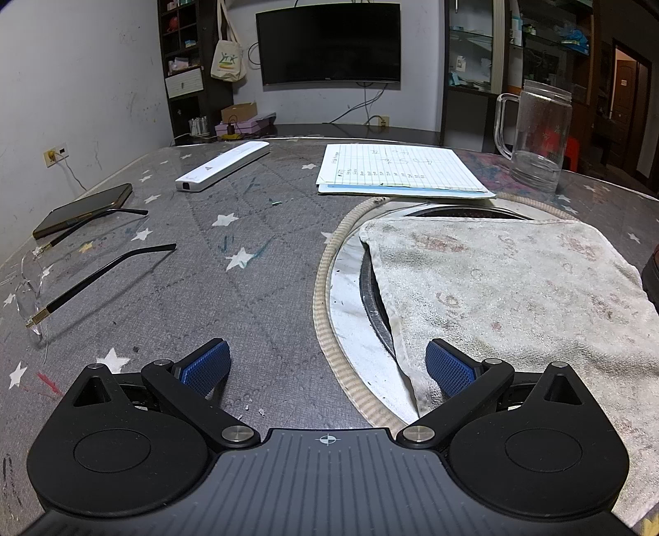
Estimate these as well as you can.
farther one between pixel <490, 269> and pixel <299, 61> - Pixel <299, 61>.
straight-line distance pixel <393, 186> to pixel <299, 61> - 206.1 cm.
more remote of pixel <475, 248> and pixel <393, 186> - Pixel <393, 186>.
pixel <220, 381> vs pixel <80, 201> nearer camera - Pixel <220, 381>.
